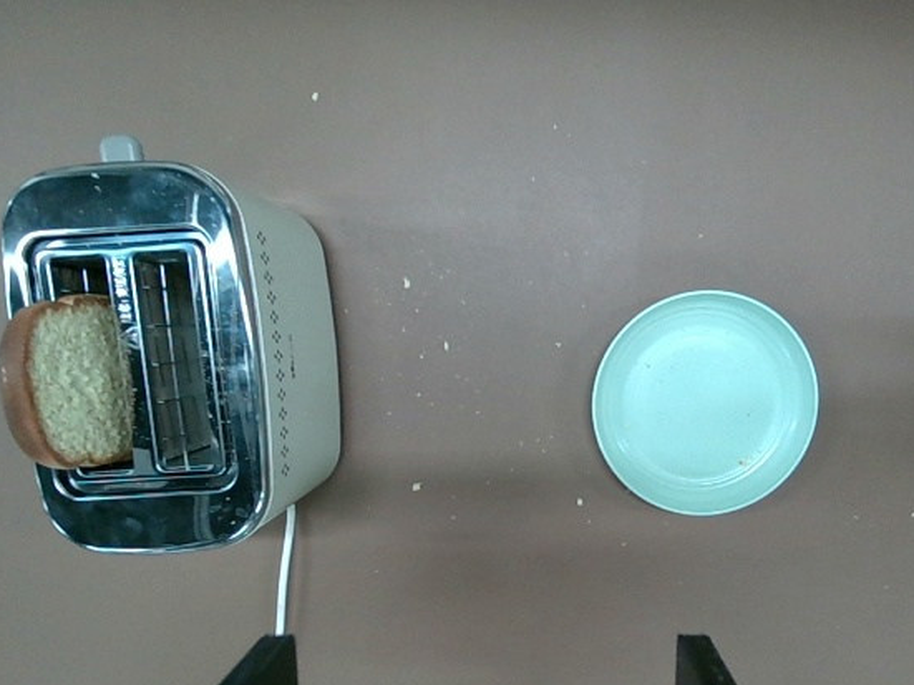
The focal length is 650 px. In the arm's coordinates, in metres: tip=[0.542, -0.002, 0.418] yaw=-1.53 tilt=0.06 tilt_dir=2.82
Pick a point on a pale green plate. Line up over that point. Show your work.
Pale green plate: at (702, 402)
Where the gripper would land: (528, 406)
Error right in the picture: about 0.154 m
Error up in the picture: about 0.003 m
Picture right, in the arm's axes = (cos(yaw), sin(yaw)) = (cos(-1.53), sin(-1.53)) = (0.041, -0.999)
Picture up, in the arm's axes = (-sin(yaw), cos(yaw)) = (0.999, 0.041)
Move = error right * picture right + error up * picture up = 0.154 * (0.041, -0.999) + 0.003 * (0.999, 0.041) = (0.009, -0.154) m
Target = tip + move = (0.542, -0.002) + (0.009, -0.154) = (0.551, -0.156) m
Distance to move = sqrt(0.009^2 + (-0.154)^2) = 0.154 m
Lined up to begin with (within 0.02 m)? 0.154 >= 0.02, so no
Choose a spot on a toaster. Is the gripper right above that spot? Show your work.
Toaster: at (276, 367)
Where the gripper would land: (528, 406)
Error right in the picture: about -0.165 m
Error up in the picture: about 0.051 m
Picture right, in the arm's axes = (cos(yaw), sin(yaw)) = (cos(-1.53), sin(-1.53)) = (0.041, -0.999)
Picture up, in the arm's axes = (-sin(yaw), cos(yaw)) = (0.999, 0.041)
Move = error right * picture right + error up * picture up = -0.165 * (0.041, -0.999) + 0.051 * (0.999, 0.041) = (0.044, 0.167) m
Target = tip + move = (0.542, -0.002) + (0.044, 0.167) = (0.586, 0.165) m
Distance to move = sqrt(0.044^2 + 0.167^2) = 0.173 m
Lined up (within 0.02 m)? 0.173 >= 0.02, so no
